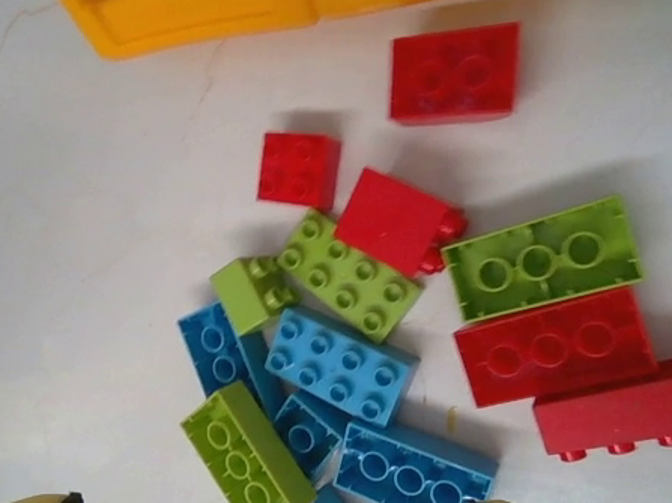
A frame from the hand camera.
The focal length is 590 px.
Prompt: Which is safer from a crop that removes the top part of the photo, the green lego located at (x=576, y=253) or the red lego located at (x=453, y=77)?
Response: The green lego

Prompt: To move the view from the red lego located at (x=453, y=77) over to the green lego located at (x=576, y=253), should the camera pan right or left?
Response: Right

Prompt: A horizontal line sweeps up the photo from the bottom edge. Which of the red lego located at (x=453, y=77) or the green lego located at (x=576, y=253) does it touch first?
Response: The green lego

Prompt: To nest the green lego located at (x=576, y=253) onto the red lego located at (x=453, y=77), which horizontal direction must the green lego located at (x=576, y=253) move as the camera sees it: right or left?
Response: Left

